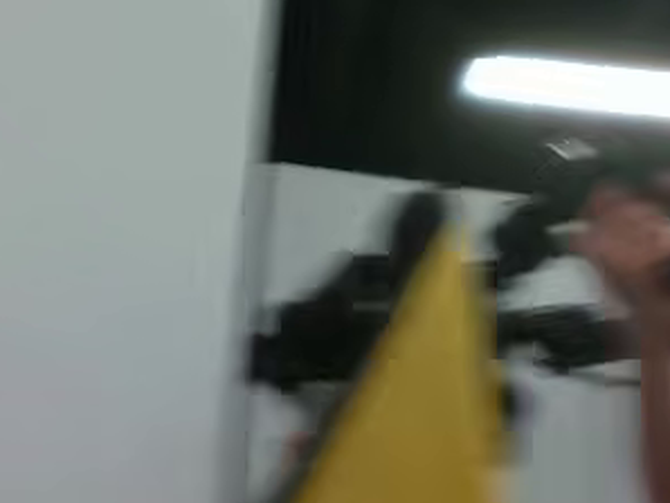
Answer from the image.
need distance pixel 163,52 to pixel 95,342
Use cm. About 21.2 cm, straight-line.
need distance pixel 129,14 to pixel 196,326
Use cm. About 22.7 cm, straight-line.
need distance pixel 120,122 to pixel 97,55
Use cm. About 5.1 cm, straight-line.
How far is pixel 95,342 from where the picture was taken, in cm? Around 87.5 cm.
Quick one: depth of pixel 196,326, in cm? I'd estimate 89.9 cm.
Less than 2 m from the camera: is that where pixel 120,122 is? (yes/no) Yes
